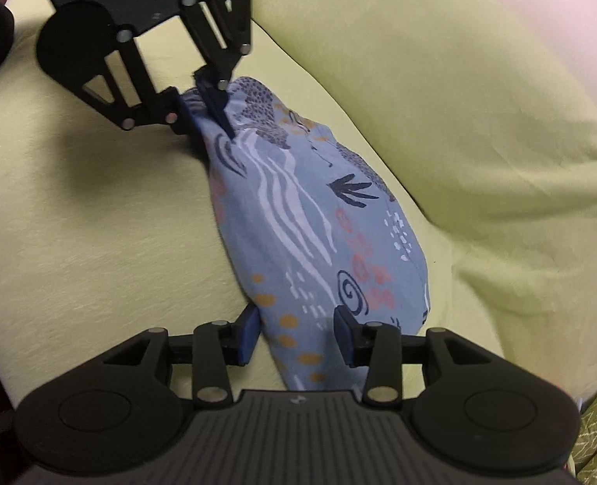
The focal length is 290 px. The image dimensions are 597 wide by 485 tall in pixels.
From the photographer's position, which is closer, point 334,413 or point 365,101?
point 334,413

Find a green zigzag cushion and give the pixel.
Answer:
(595, 432)

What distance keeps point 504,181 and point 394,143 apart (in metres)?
0.187

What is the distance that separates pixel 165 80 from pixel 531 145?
1.512 feet

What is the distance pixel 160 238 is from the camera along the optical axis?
0.125 m

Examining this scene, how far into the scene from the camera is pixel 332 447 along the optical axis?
4.3 cm

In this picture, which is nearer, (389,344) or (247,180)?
(389,344)

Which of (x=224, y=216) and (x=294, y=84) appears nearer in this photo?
(x=224, y=216)

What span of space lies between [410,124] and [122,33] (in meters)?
0.419

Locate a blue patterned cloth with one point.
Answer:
(303, 218)

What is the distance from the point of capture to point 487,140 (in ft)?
1.133

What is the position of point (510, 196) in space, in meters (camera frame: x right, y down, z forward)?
(0.320, -0.072, 0.352)

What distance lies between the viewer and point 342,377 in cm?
13.2

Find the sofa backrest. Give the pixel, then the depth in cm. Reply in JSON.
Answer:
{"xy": [478, 109], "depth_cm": 33.7}

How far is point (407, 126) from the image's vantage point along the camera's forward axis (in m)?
0.409

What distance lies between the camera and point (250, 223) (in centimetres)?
14.5

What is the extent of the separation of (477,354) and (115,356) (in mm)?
106

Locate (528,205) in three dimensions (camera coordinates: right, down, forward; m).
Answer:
(0.349, -0.059, 0.339)

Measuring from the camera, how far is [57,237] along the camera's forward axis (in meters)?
0.090

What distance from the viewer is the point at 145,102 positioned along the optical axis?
0.118 meters
